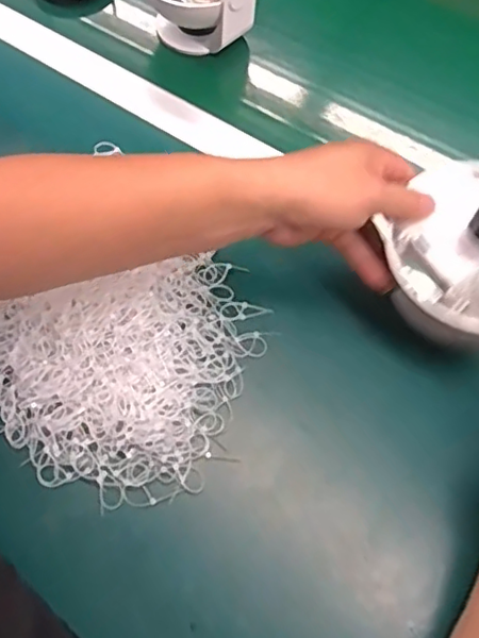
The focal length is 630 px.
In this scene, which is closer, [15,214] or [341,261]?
[15,214]

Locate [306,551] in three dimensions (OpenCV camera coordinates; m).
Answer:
(0.038, 0.141, 0.452)

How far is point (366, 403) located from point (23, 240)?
0.271 metres

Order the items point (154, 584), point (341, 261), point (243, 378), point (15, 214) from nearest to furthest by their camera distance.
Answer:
1. point (15, 214)
2. point (154, 584)
3. point (243, 378)
4. point (341, 261)

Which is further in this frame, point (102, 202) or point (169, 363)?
point (169, 363)

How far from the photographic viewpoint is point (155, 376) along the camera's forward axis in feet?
1.522

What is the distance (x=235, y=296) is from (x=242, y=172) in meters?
0.134

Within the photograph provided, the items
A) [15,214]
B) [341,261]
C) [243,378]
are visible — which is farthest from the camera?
[341,261]

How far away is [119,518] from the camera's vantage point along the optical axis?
449 mm

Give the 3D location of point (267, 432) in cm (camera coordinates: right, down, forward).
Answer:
(1.7, 7.4, 47.6)

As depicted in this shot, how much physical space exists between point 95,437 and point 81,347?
0.203 feet

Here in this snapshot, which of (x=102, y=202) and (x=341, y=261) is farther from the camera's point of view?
(x=341, y=261)

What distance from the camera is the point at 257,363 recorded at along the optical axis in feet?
1.613

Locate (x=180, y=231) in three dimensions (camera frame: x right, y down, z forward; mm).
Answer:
(-38, -57, 401)

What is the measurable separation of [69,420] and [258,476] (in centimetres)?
13.5

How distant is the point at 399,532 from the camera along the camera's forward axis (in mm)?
457

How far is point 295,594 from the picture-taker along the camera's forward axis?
443 mm

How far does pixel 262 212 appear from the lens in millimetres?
405

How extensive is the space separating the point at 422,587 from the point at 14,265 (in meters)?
0.317

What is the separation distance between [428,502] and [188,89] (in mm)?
459

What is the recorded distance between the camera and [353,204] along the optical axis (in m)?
0.408

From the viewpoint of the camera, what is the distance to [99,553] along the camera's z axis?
17.41 inches

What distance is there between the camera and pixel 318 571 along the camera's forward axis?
44.8 cm
